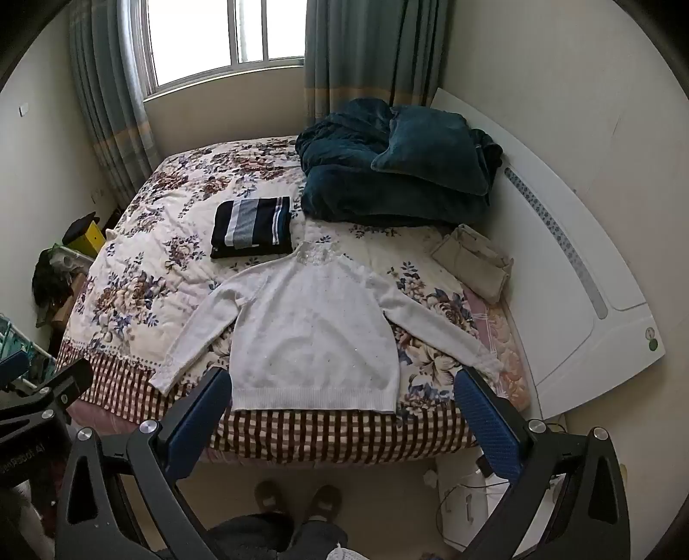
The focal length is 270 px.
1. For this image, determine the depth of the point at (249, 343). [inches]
32.1 inches
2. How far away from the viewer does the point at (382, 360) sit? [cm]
79.3 centimeters
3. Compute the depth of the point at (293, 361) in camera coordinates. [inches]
31.1 inches
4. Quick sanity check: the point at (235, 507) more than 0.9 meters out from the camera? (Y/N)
Y
